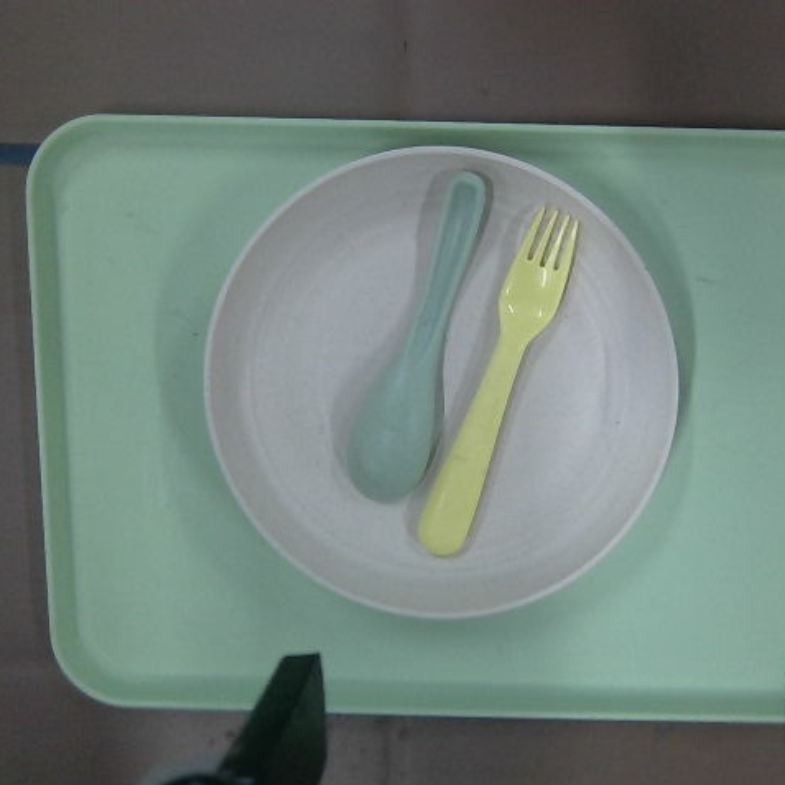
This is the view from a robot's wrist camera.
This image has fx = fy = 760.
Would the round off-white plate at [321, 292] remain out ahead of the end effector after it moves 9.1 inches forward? nope
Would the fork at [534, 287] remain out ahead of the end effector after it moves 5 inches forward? yep
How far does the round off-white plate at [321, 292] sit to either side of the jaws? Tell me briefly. Just about 3.5 inches left.
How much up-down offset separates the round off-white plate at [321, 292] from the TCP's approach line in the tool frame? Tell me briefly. Jog 3.4 inches up.
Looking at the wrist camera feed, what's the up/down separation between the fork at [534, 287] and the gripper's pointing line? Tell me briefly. Just 3.4 inches up.
